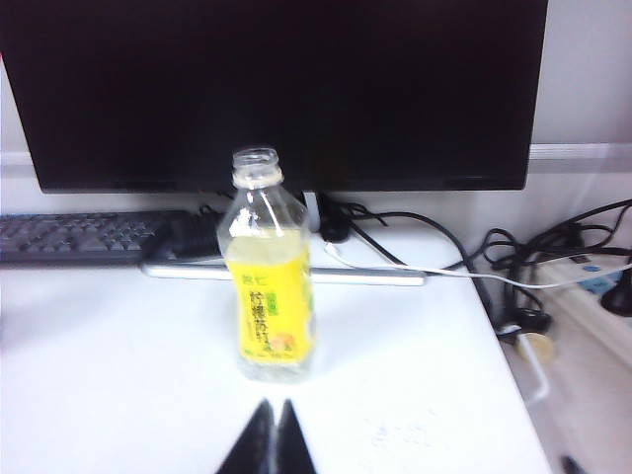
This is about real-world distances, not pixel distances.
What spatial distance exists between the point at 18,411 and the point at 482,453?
12.55 inches

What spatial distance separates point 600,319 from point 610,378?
62mm

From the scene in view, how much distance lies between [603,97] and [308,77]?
370 mm

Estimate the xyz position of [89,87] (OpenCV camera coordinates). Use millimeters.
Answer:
(-248, -158, 482)

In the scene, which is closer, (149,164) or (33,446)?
(33,446)

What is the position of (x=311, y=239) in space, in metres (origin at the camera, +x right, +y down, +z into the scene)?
(-0.013, 0.005, 0.563)

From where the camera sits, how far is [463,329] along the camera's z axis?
0.384 meters

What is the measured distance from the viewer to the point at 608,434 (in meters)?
0.347

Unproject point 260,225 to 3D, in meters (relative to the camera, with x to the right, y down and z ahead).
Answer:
(-0.039, -0.006, 0.287)

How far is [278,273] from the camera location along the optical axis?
0.951 ft

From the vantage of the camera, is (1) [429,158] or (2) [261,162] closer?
(2) [261,162]

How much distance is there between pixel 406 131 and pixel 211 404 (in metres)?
0.306

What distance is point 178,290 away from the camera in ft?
1.539

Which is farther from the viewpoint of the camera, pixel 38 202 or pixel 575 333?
pixel 38 202

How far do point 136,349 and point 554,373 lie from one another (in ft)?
1.223

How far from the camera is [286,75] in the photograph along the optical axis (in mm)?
448

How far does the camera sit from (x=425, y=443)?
11.10 inches

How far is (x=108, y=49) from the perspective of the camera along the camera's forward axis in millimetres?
462

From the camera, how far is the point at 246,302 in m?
0.304

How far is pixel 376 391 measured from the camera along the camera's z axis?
32.4 cm

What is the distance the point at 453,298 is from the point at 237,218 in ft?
0.777

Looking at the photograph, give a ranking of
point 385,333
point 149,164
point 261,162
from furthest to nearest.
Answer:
point 149,164 > point 385,333 > point 261,162

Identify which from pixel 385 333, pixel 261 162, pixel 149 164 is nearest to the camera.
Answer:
pixel 261 162
